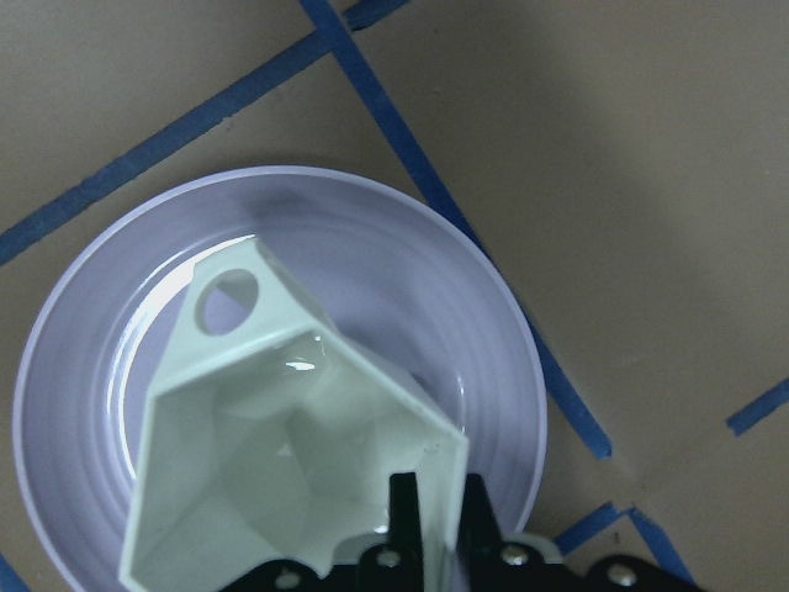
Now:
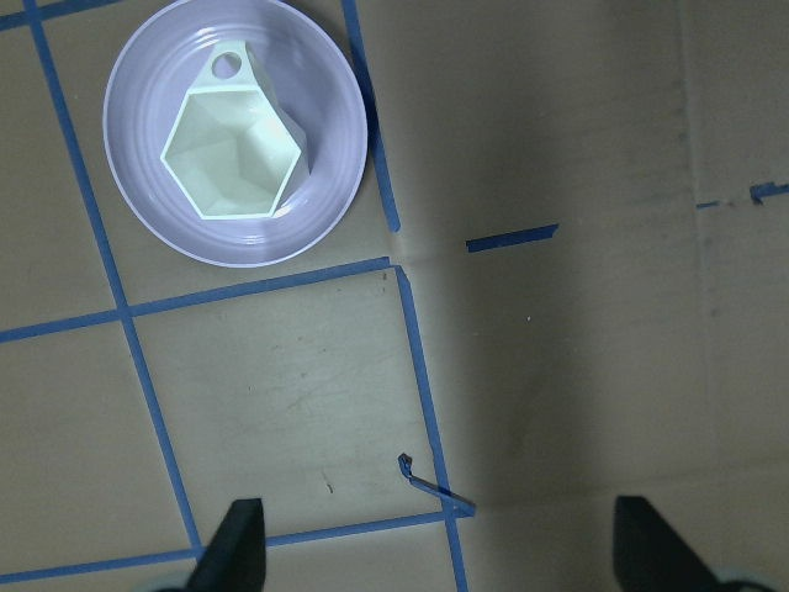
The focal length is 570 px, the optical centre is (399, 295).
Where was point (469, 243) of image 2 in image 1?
[731, 422]
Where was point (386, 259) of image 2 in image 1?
[609, 508]
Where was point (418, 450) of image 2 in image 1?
out of view
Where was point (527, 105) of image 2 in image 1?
[739, 169]
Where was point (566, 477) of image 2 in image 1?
out of view
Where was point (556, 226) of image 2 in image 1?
out of view
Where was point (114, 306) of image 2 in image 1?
out of view
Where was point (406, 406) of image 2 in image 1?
out of view
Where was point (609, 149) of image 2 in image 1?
out of view
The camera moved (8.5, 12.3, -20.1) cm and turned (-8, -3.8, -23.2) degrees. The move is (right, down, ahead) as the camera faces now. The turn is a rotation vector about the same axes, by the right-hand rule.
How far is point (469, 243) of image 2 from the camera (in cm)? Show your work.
In image 1: (731, 422)
Lens distortion: small
With the camera's turn undone = (731, 422) rotated by (8, 3.8, 23.2) degrees = (707, 473)
Shift in x = 707 - 469 = 238 px
Pixels from centre = 707 - 399 = 308 px
Depth = (focal length * move right - pixels from centre * move ahead) / shift = (570 * 8.5 - 308 * (-20.1)) / 238 = (4845 - (-6190.8)) / 238 = 11035.8 / 238 = 46.4 cm
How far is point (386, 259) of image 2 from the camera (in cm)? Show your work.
In image 1: (609, 508)
Lens distortion: small
With the camera's turn undone = (609, 508) rotated by (8, 3.8, 23.2) degrees = (557, 496)
Shift in y = 496 - 259 = 237 px
Pixels from centre = 496 - 295 = 201 px
Depth = (focal length * move down - pixels from centre * move ahead) / shift = (570 * 12.3 - 201 * (-20.1)) / 237 = (7011 - (-4040.1)) / 237 = 11051.1 / 237 = 46.6 cm
